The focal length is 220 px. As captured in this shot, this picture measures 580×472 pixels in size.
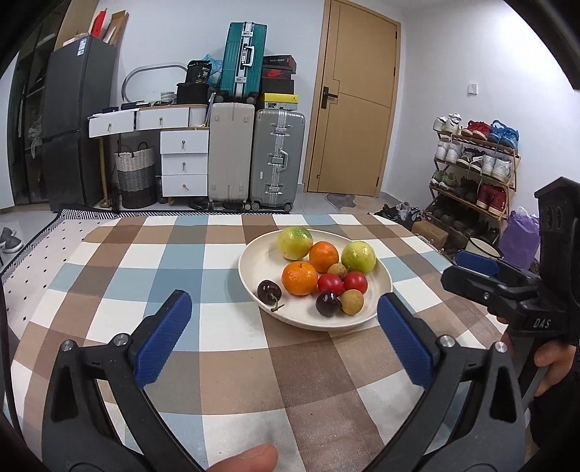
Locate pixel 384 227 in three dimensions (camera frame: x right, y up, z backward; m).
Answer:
(0.289, 0.000, -0.595)

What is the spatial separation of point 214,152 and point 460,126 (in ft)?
7.06

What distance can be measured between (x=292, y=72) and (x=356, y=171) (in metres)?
1.58

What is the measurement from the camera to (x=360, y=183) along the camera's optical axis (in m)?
2.90

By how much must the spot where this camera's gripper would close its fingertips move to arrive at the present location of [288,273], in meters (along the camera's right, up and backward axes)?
(0.006, -0.029, -0.180)

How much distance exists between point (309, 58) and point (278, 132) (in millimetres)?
1189

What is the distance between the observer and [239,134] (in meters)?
1.72

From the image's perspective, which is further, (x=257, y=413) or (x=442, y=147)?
(x=442, y=147)

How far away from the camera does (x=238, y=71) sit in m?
1.50

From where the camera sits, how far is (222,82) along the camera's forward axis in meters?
1.52

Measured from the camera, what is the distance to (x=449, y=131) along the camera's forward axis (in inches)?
55.09

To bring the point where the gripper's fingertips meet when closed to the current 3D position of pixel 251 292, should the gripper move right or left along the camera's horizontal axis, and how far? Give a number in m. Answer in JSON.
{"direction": "left", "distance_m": 0.041}

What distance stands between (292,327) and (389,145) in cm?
312.3

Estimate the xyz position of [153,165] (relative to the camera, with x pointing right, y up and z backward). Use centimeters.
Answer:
(-121.9, 58.1, -178.4)

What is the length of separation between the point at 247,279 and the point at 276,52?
99.37 inches

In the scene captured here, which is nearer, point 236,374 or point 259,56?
point 236,374

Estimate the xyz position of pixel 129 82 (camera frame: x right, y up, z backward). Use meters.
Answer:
(-1.568, 1.477, -1.490)

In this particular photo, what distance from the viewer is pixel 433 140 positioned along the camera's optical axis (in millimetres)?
2004

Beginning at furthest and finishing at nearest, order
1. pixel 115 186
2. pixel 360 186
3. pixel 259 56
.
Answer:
pixel 360 186 → pixel 115 186 → pixel 259 56

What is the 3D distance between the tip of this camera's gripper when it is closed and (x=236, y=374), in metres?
0.15

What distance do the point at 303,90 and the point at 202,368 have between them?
261.6cm

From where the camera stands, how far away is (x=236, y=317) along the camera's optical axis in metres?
0.27

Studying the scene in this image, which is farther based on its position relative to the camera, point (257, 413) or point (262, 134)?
point (262, 134)

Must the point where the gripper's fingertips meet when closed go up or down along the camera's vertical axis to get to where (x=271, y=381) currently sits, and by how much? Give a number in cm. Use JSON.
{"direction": "down", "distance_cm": 12.7}

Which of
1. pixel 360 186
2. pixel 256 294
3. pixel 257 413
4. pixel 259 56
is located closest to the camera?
pixel 257 413

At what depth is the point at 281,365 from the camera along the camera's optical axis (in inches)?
8.43

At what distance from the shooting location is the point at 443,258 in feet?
1.55
